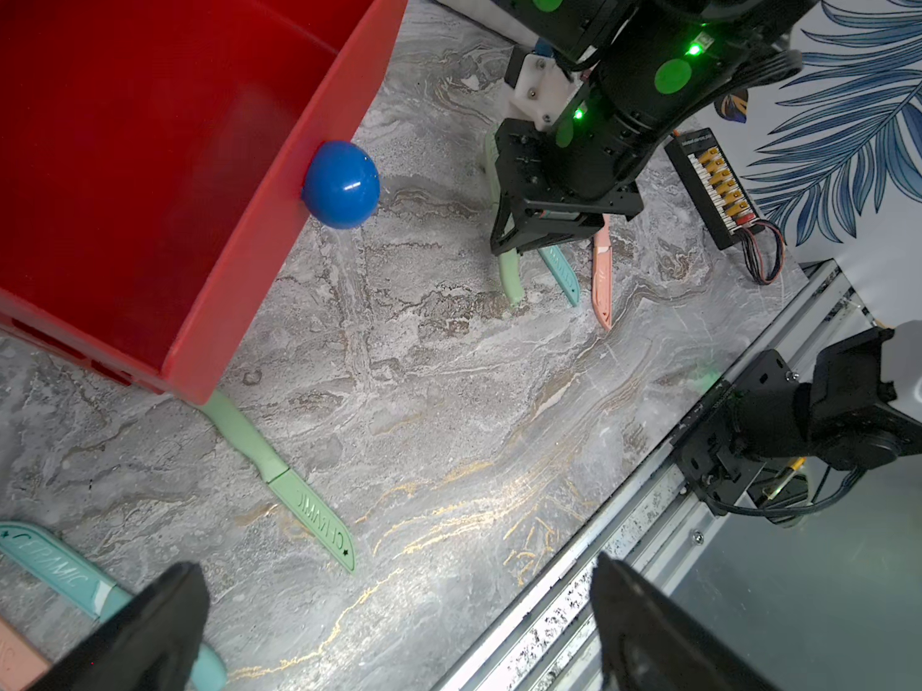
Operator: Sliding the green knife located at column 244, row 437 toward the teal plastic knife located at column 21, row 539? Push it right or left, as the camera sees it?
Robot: Left.
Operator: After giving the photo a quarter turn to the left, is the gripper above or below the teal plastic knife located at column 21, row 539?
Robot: Above.
